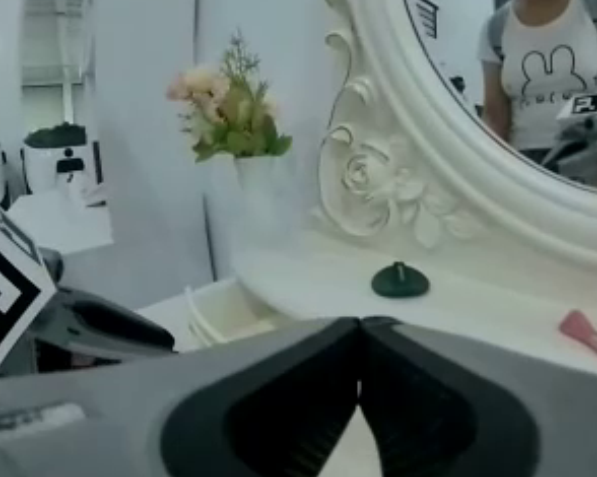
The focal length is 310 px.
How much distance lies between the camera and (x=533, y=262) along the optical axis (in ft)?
0.715

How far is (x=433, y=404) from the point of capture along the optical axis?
0.238ft

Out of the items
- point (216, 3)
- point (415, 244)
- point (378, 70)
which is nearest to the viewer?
point (378, 70)

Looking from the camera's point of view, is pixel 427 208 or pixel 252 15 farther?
pixel 252 15

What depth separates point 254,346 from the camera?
94 millimetres

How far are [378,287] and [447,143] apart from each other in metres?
0.146

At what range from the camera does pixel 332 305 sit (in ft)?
0.887

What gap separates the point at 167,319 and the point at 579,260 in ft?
1.590

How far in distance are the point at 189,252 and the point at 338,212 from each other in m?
0.600

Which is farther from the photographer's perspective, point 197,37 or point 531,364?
point 197,37

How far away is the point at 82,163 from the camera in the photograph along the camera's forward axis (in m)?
1.675

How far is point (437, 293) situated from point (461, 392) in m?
0.221

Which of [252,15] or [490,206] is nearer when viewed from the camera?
[490,206]

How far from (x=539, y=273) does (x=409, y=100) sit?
0.644 feet

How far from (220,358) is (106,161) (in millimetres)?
746

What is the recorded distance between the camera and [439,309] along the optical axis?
24.4 centimetres

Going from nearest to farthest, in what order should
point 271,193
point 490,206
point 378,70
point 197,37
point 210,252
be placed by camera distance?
1. point 490,206
2. point 378,70
3. point 271,193
4. point 197,37
5. point 210,252

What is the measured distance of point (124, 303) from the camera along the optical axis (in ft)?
2.583

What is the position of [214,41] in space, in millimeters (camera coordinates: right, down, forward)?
(-213, -440, 613)

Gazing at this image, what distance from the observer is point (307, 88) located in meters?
0.403

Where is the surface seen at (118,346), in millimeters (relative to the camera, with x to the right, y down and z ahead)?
(-132, 82, 219)

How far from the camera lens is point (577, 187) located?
178 mm

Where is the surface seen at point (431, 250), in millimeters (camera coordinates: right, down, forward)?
(135, 17, 298)
